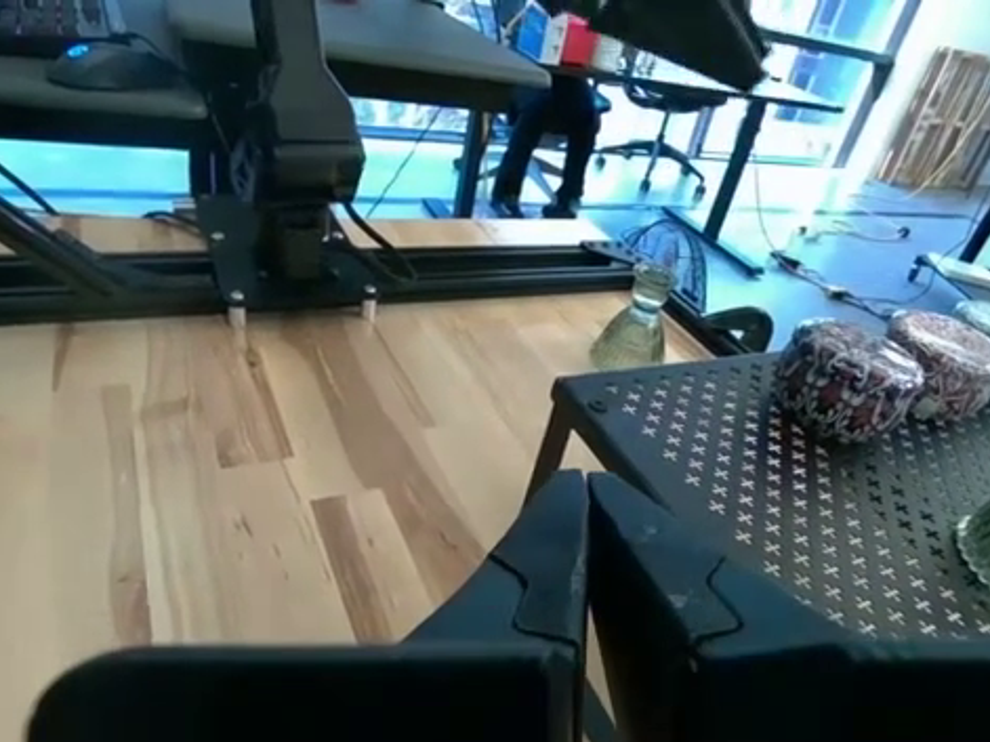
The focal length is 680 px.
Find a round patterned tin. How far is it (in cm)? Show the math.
Location: (850, 379)
Edges: (785, 353), (905, 414)
Size in the image = sqrt((905 - 785)**2 + (414 - 353)**2) = 135 px
Real size ~ 5.9 cm
Distance from the camera = focal length * real size / size in the image = 680 * 5.9 / 135 = 29.7 cm
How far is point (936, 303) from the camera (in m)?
3.381
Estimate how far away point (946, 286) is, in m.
3.570
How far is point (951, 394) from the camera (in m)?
0.342
